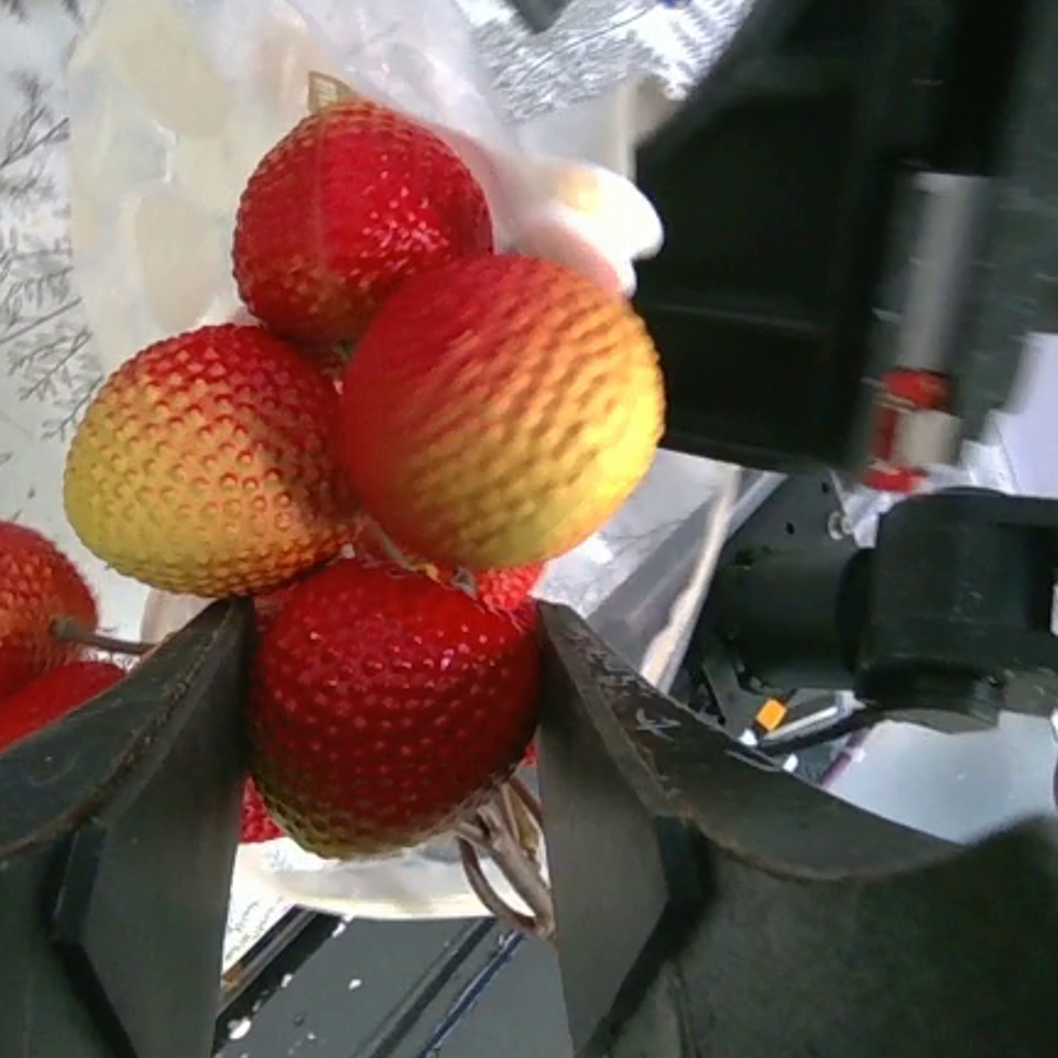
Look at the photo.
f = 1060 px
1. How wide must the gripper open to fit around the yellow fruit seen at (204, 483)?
3.4 centimetres.
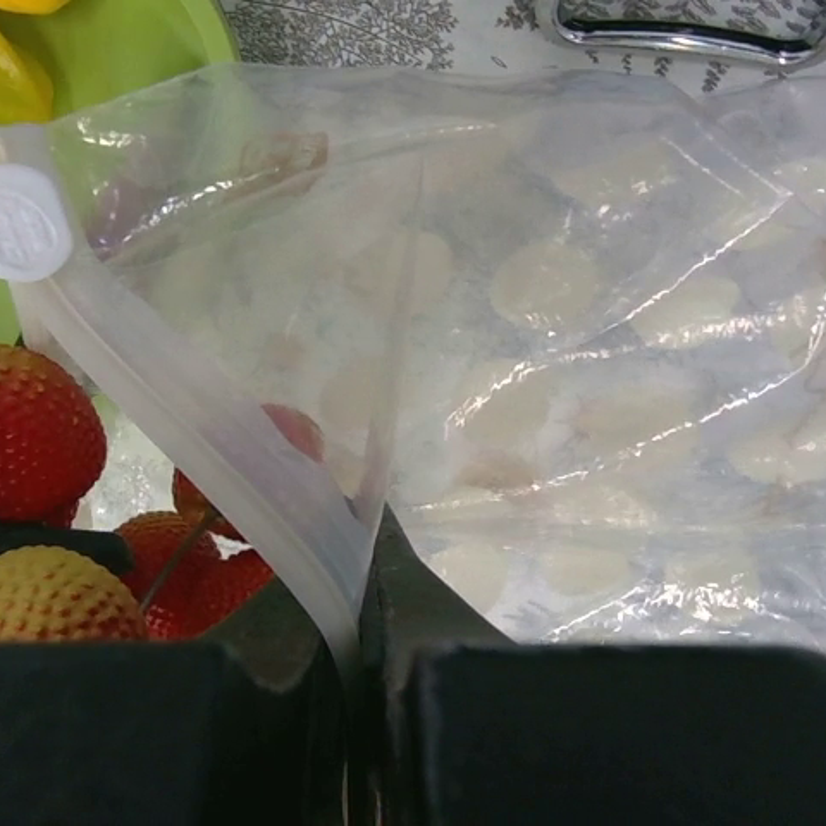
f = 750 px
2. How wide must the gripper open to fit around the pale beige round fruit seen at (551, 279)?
3.8 centimetres.
